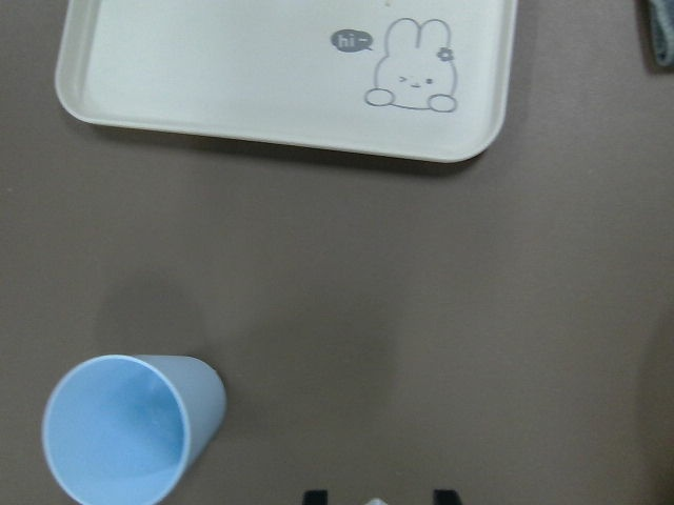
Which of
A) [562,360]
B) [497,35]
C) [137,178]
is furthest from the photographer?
[137,178]

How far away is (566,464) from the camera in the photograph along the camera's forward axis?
0.952 feet

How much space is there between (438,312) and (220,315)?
0.143 m

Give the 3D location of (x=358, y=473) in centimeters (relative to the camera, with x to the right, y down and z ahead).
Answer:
(1.3, 13.9, 30.3)

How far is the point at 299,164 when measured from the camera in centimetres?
32.8

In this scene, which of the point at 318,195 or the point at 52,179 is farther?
the point at 52,179

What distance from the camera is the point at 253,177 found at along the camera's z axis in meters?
0.330

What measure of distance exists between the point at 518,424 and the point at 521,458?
0.78 inches

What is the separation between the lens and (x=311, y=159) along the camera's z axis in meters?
0.327

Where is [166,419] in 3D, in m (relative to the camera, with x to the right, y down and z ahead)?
(-0.111, 0.109, 0.316)

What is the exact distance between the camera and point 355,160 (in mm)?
324

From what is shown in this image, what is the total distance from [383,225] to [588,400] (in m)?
0.163

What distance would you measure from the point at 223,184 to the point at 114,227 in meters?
0.083

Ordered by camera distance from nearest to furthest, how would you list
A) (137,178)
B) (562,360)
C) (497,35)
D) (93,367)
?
(93,367) → (562,360) → (497,35) → (137,178)

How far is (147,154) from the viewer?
341 mm

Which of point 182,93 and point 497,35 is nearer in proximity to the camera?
point 497,35

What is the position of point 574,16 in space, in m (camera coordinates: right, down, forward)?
(0.154, -0.153, 0.316)

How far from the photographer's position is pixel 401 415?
304 millimetres

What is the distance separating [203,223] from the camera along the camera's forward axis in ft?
1.087

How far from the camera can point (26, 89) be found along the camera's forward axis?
1.172 ft

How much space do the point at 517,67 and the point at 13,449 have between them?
16.74 inches

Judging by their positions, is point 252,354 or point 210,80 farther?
point 210,80

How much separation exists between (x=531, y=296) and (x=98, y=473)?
267 mm
